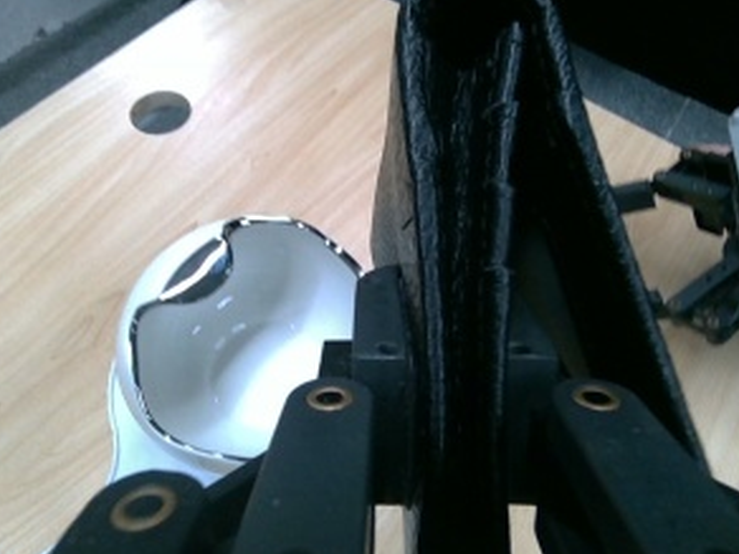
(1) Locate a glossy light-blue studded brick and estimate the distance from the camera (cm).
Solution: No glossy light-blue studded brick in view.
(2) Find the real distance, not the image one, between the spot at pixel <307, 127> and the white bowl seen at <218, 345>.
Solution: Roughly 21.1cm.
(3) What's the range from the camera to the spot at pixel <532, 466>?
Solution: Roughly 7.8cm.
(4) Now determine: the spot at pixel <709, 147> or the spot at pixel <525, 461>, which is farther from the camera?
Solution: The spot at pixel <709, 147>.
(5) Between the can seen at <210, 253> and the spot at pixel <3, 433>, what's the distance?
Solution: Can not visible.
